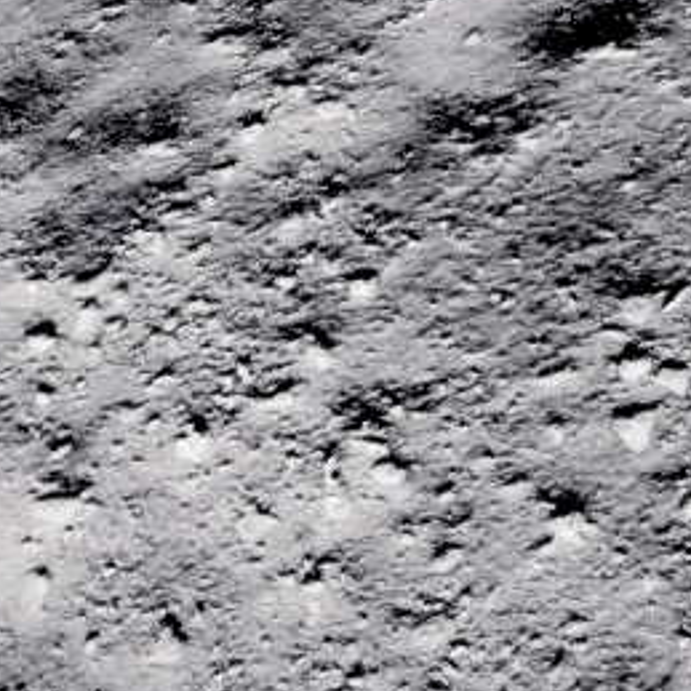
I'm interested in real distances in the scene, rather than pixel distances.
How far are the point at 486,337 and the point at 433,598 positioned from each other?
0.58 meters

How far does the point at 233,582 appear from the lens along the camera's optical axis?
1.81 metres

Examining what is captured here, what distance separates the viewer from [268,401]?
6.58 ft

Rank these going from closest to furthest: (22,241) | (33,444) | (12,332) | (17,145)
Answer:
(33,444), (12,332), (22,241), (17,145)

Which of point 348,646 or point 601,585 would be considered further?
point 348,646

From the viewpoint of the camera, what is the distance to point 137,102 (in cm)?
278

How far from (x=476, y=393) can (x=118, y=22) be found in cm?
205

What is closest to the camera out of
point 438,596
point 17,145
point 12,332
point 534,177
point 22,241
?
point 438,596

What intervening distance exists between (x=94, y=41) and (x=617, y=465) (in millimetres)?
2389

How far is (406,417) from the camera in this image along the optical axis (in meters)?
1.84

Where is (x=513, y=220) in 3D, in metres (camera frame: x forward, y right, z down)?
(2.00, 0.40, -0.29)

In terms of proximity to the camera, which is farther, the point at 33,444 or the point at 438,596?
the point at 33,444

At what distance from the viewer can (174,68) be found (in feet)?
9.19

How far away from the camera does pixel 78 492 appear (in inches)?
82.1

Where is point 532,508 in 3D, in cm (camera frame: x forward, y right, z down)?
(162, 36, 31)

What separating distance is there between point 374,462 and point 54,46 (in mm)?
2161

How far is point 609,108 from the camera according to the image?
2.05 metres

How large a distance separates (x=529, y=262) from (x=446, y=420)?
16.5 inches

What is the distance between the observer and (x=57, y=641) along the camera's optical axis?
1.90 meters

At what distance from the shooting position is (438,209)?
2100 millimetres

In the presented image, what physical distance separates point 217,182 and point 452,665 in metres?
1.50

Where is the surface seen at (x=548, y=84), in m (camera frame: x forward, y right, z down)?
(2.17, 0.52, -0.66)

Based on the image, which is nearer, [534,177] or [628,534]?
[628,534]
